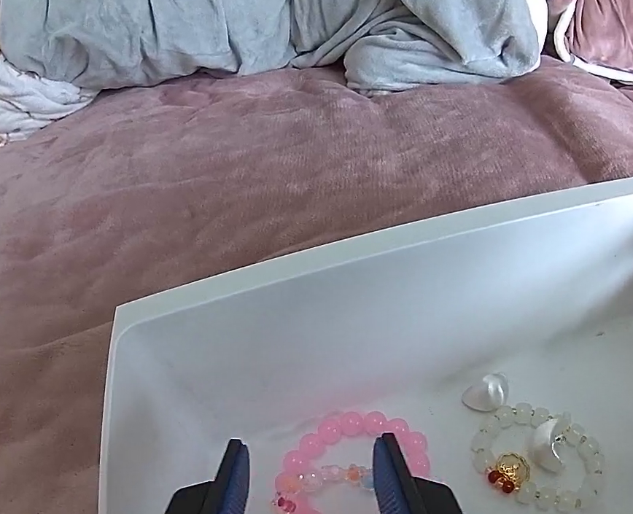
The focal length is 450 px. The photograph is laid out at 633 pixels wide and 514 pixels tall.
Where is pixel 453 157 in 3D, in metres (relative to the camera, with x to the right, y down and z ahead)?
(0.122, -0.093, 0.384)

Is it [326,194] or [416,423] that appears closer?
[416,423]

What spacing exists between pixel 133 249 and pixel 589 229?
33.9cm

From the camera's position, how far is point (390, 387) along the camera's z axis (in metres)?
0.22

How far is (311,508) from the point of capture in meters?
0.18

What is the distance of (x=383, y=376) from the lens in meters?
0.21

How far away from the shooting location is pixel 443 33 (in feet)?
1.61

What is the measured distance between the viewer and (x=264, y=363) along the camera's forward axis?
7.39 inches

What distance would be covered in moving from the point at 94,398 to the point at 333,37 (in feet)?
1.90

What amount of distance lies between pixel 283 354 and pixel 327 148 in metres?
0.29

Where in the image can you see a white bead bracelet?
(586, 477)

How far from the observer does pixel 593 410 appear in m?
0.20

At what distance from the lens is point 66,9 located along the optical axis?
535 millimetres

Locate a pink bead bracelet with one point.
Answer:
[338, 477]

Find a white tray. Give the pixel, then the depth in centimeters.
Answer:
(185, 359), 17.6 centimeters

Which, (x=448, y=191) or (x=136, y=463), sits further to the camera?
(x=448, y=191)

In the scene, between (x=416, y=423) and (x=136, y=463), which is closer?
(x=136, y=463)

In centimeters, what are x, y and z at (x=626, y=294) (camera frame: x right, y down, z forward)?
(18.5, 1.4, 22.1)

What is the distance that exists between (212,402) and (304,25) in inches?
23.75

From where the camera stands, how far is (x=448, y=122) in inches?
17.39
